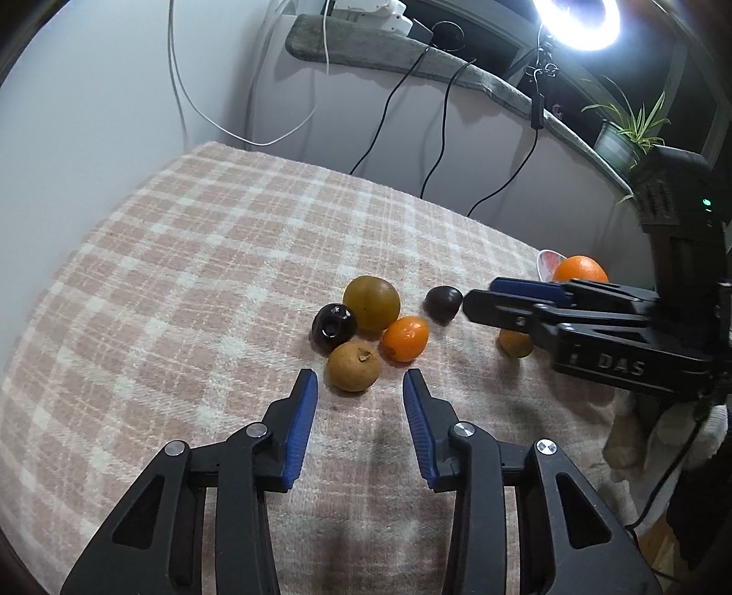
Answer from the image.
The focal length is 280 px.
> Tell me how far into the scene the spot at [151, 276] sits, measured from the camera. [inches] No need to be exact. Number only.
6
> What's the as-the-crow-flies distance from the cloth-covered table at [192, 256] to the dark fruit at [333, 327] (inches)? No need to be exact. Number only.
4
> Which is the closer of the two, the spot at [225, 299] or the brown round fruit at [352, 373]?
brown round fruit at [352, 373]
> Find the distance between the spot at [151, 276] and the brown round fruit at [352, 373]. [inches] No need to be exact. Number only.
5
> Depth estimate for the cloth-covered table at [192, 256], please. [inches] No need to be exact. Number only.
6
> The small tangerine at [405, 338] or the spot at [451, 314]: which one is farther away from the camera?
spot at [451, 314]
